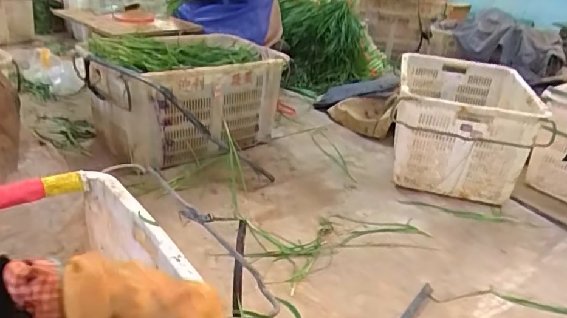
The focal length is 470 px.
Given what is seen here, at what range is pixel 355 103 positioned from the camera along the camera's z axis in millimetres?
2080

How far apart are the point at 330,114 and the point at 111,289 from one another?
1839 mm

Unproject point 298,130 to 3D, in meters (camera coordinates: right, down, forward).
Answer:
(0.064, -0.124, 2.048)

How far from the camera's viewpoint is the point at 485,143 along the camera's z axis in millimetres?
1488

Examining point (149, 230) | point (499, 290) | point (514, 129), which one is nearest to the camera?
point (149, 230)

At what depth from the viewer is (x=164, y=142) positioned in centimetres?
160.0

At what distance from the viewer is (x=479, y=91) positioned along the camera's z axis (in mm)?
1984

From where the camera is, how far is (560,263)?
1.347 m

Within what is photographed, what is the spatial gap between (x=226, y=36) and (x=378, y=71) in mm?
985

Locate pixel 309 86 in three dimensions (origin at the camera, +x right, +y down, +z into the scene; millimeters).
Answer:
(133, -379, 2427)

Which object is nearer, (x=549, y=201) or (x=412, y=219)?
(x=412, y=219)

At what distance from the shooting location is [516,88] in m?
1.908

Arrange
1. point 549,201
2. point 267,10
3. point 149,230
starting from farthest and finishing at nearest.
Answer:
point 267,10
point 549,201
point 149,230

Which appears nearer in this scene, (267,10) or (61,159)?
(61,159)

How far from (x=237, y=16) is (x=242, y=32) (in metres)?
0.134

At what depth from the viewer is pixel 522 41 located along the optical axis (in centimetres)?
236.0

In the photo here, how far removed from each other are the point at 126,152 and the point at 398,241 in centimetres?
100.6

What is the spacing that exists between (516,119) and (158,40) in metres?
1.369

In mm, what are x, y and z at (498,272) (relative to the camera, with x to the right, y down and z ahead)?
(594, 314, 1289)

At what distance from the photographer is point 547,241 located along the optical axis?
4.763 feet

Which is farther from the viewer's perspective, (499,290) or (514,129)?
(514,129)

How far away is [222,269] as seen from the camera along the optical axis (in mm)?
1282

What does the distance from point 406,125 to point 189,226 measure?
30.70 inches
